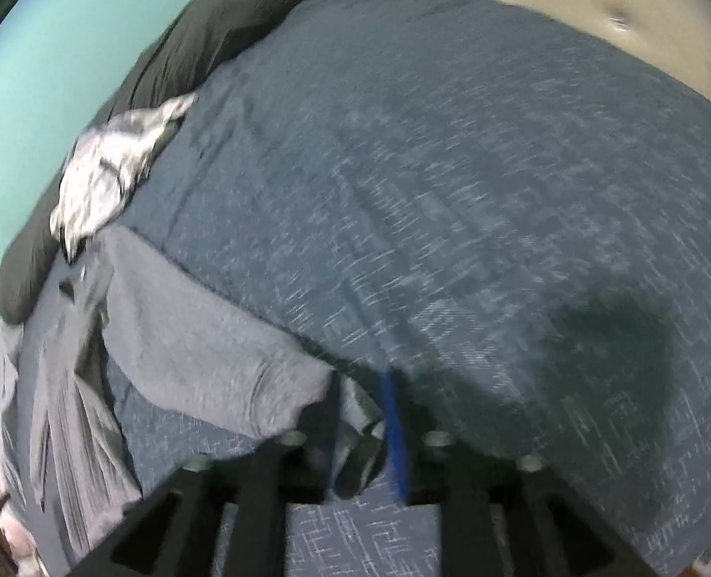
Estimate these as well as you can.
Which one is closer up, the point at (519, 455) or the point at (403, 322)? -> The point at (519, 455)
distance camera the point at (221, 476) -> 2.5 in
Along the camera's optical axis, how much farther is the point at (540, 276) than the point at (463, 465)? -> 3.2 in
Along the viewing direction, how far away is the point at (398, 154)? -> 8.9 in
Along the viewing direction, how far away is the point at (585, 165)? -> 5.9 in
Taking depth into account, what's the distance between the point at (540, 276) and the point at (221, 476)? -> 6.8 in
